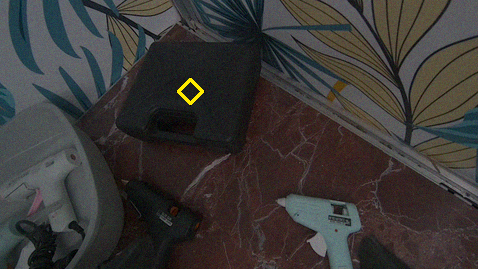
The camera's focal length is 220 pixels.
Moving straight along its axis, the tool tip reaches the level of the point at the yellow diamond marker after 0.297 m.
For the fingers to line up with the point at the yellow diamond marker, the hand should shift 0.112 m left.
